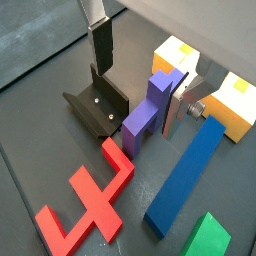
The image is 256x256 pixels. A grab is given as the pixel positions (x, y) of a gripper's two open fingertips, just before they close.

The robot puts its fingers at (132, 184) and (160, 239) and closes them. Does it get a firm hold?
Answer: No

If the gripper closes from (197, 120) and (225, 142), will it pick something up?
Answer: No

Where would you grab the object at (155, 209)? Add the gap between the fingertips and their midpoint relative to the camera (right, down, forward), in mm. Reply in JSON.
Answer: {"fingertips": [[172, 159], [199, 187]], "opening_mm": 59, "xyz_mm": [113, 63, 290]}

